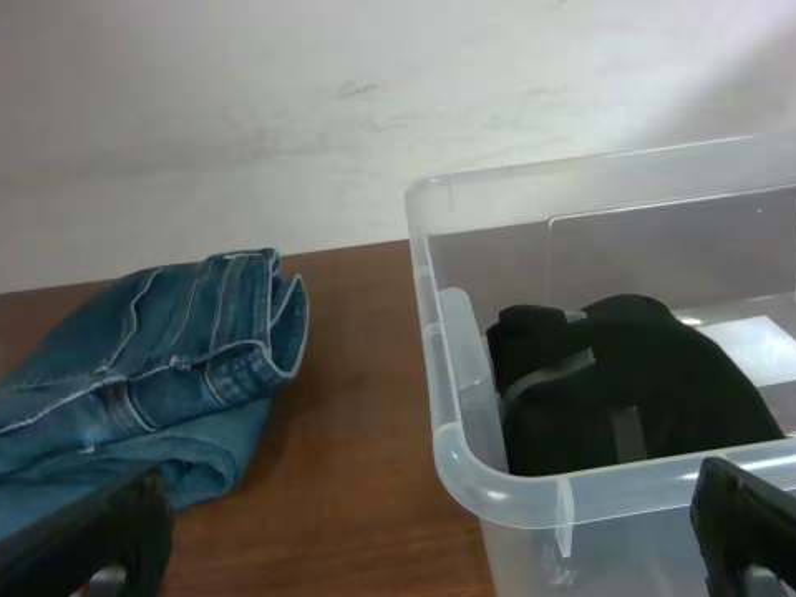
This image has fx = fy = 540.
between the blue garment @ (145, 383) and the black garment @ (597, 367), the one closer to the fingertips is the black garment.
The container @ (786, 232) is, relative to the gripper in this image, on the right.
